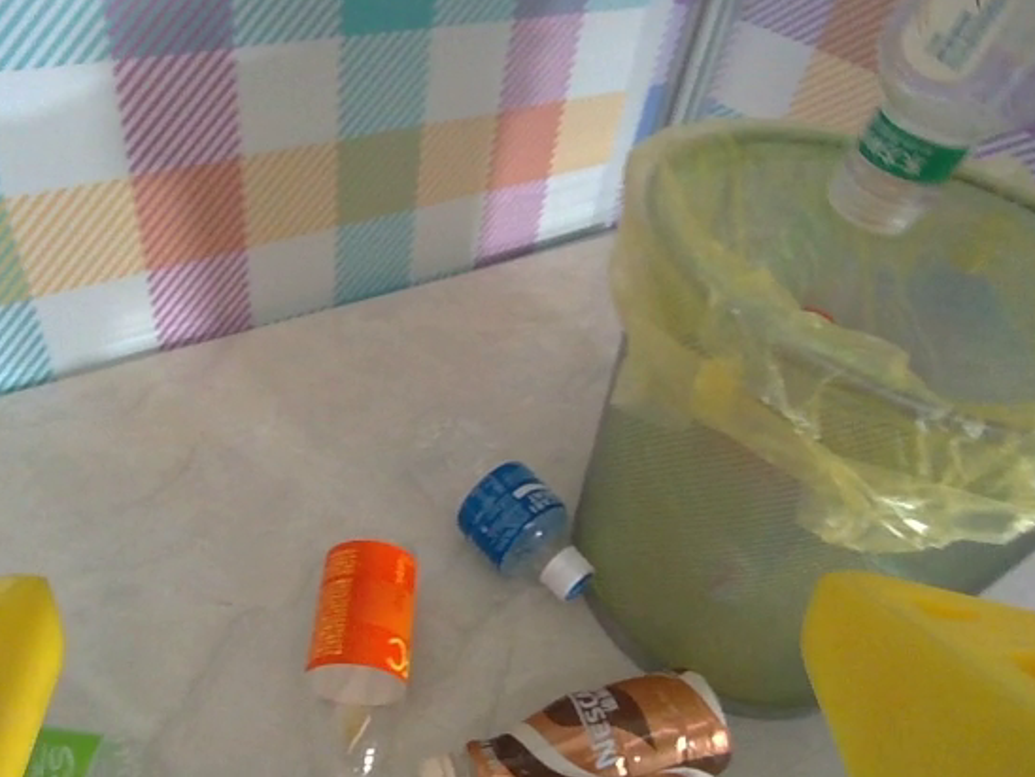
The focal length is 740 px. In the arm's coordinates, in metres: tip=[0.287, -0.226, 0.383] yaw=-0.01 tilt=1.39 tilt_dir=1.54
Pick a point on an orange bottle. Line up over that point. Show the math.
Orange bottle: pixel (363, 611)
Going straight down, the gripper lands: below the picture
Error right in the picture: about -0.001 m
Error up in the picture: about 0.189 m
Picture right, in the arm's axes = (cos(yaw), sin(yaw)) = (cos(-0.01), sin(-0.01)) = (1.000, -0.010)
Picture up, in the arm's axes = (-sin(yaw), cos(yaw)) = (0.010, 1.000)
Move = error right * picture right + error up * picture up = -0.001 * (1.000, -0.010) + 0.189 * (0.010, 1.000) = (0.001, 0.189) m
New position = tip + move = (0.287, -0.226) + (0.001, 0.189) = (0.288, -0.037) m
Length of the move = sqrt(0.001^2 + 0.189^2) = 0.189 m
Lined up already (within 0.02 m)? 0.189 >= 0.02, so no
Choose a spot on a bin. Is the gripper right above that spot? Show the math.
Bin: pixel (684, 558)
Going straight down, the gripper lands: below the picture
Error right in the picture: about 0.168 m
Error up in the picture: about 0.193 m
Picture right, in the arm's axes = (cos(yaw), sin(yaw)) = (cos(-0.01), sin(-0.01)) = (1.000, -0.010)
Picture up, in the arm's axes = (-sin(yaw), cos(yaw)) = (0.010, 1.000)
Move = error right * picture right + error up * picture up = 0.168 * (1.000, -0.010) + 0.193 * (0.010, 1.000) = (0.170, 0.191) m
New position = tip + move = (0.287, -0.226) + (0.170, 0.191) = (0.457, -0.035) m
Length of the move = sqrt(0.170^2 + 0.191^2) = 0.256 m
Lined up (within 0.02 m)? 0.256 >= 0.02, so no
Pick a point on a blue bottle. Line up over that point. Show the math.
Blue bottle: pixel (512, 517)
Going straight down, the gripper lands: below the picture
Error right in the picture: about 0.091 m
Error up in the picture: about 0.264 m
Picture right, in the arm's axes = (cos(yaw), sin(yaw)) = (cos(-0.01), sin(-0.01)) = (1.000, -0.010)
Picture up, in the arm's axes = (-sin(yaw), cos(yaw)) = (0.010, 1.000)
Move = error right * picture right + error up * picture up = 0.091 * (1.000, -0.010) + 0.264 * (0.010, 1.000) = (0.094, 0.263) m
New position = tip + move = (0.287, -0.226) + (0.094, 0.263) = (0.381, 0.037) m
Length of the move = sqrt(0.094^2 + 0.263^2) = 0.279 m
Lined up already (within 0.02 m)? 0.279 >= 0.02, so no
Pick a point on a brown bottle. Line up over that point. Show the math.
Brown bottle: pixel (595, 732)
Going straight down, the gripper lands: below the picture
Error right in the picture: about 0.124 m
Error up in the picture: about 0.130 m
Picture right, in the arm's axes = (cos(yaw), sin(yaw)) = (cos(-0.01), sin(-0.01)) = (1.000, -0.010)
Picture up, in the arm's axes = (-sin(yaw), cos(yaw)) = (0.010, 1.000)
Move = error right * picture right + error up * picture up = 0.124 * (1.000, -0.010) + 0.130 * (0.010, 1.000) = (0.125, 0.129) m
New position = tip + move = (0.287, -0.226) + (0.125, 0.129) = (0.412, -0.097) m
Length of the move = sqrt(0.125^2 + 0.129^2) = 0.180 m
Lined up already (within 0.02 m)? 0.180 >= 0.02, so no
